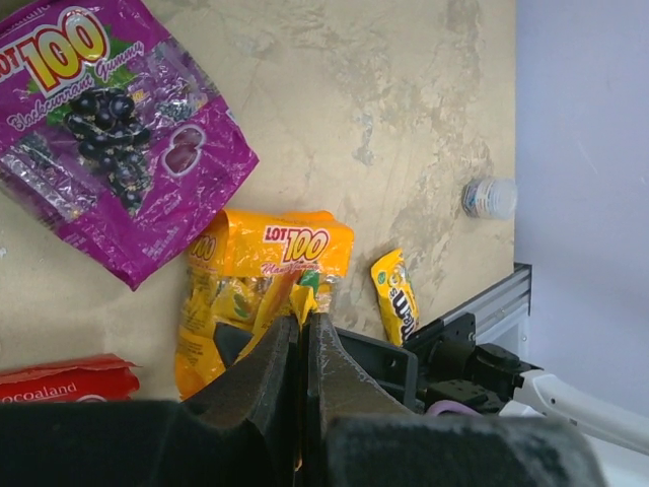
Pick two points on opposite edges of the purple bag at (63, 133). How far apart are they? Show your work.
True span ≈ 13.5 cm
Endpoints: (6, 188), (168, 34)
Apparent span = √((168 − 6)² + (188 − 34)²) = 224 px
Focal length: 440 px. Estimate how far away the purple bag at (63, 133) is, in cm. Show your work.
Distance = focal length × true span ÷ apparent span = 440 × 13.5 ÷ 224 = 26.5 cm
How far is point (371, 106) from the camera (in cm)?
48.3
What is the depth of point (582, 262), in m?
0.711
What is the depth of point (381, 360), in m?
0.267
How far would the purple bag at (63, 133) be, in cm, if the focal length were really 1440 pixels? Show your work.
Distance = focal length × true span ÷ apparent span = 1440 × 13.5 ÷ 224 = 86.8 cm
